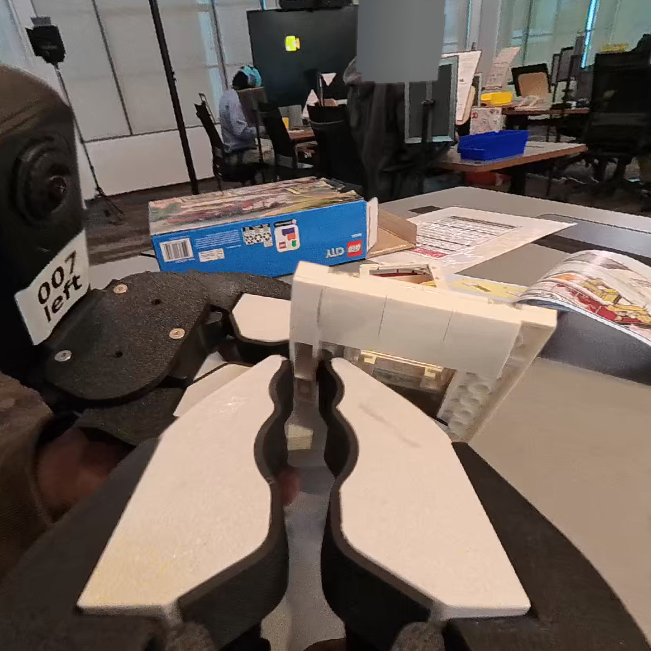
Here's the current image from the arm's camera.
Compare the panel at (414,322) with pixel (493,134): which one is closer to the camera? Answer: The panel at (414,322)
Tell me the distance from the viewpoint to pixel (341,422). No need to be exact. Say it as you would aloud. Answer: Four inches
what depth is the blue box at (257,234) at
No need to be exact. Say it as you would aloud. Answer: Twenty-two inches
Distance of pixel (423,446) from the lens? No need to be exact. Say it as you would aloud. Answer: Four inches
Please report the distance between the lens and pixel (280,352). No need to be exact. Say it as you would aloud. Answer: Seven inches
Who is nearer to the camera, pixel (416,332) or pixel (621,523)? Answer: Pixel (416,332)
